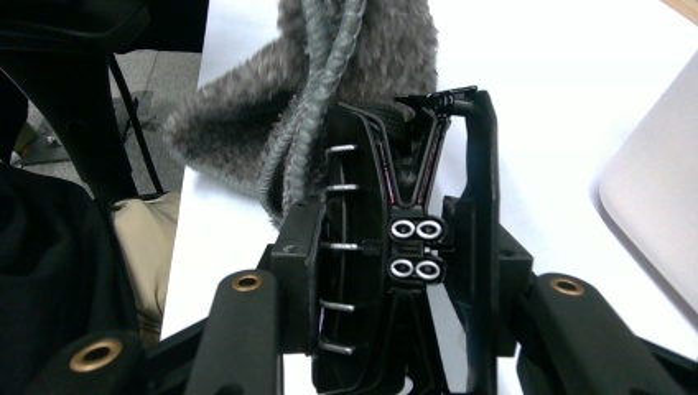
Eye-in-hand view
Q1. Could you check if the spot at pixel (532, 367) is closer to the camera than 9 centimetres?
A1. Yep.

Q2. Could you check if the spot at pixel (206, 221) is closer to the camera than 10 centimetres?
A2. Nope.

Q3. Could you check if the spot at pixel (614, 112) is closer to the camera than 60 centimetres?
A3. Yep.

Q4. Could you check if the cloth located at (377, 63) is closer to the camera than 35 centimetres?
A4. Yep.

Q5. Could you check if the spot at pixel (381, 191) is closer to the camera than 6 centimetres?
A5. Nope.

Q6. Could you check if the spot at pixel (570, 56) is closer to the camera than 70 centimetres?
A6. Yep.

